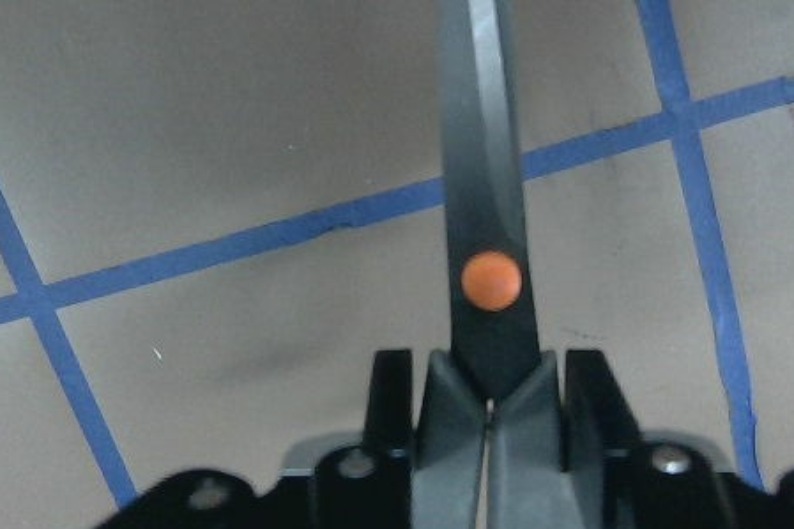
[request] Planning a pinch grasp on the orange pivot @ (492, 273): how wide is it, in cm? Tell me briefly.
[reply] The width across the orange pivot @ (492, 273) works out to 1.0 centimeters.
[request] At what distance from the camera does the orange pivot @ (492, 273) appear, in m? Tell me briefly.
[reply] Seen from the camera, the orange pivot @ (492, 273) lies at a depth of 0.143 meters.
